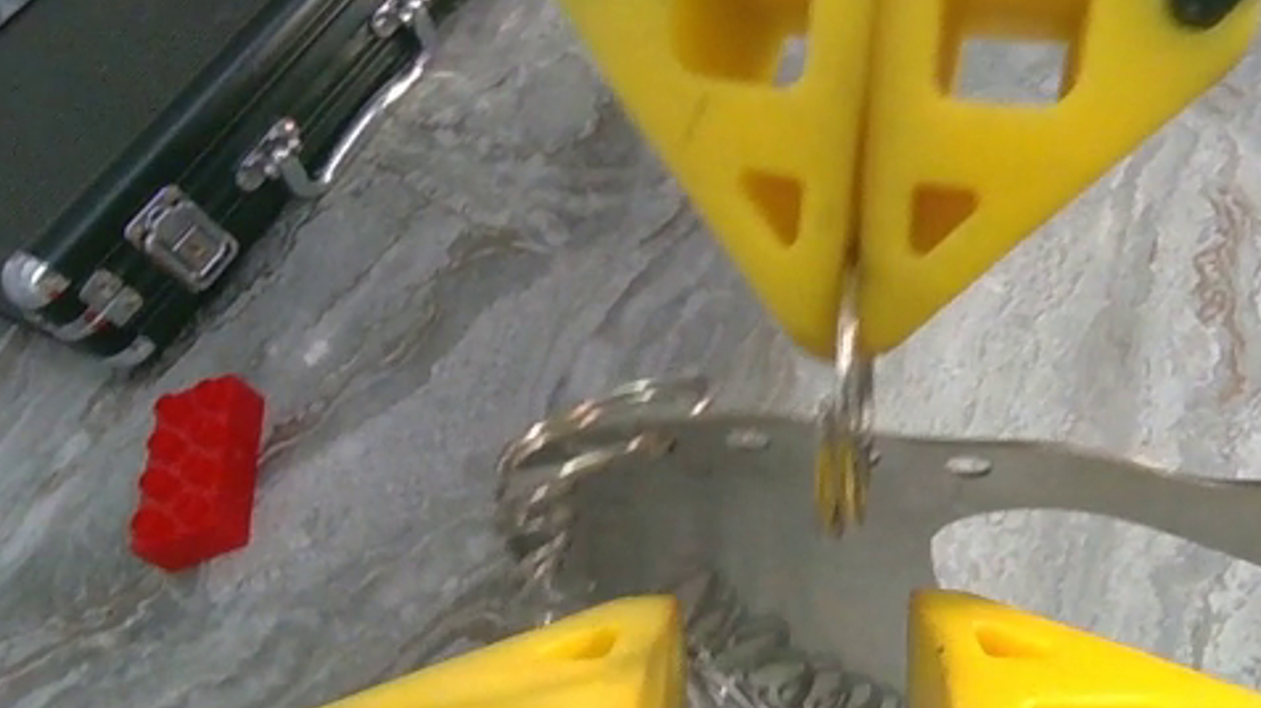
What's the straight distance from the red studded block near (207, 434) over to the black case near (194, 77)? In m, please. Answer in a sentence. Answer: The distance is about 0.153 meters.
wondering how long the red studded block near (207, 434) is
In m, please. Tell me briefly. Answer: Looks like 0.066 meters.
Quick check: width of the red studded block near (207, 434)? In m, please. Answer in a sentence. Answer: My estimate is 0.037 meters.
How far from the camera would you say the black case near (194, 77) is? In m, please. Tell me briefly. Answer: Roughly 0.423 meters from the viewpoint.
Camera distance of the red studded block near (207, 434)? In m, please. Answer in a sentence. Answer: The red studded block near (207, 434) sits about 0.366 meters away.
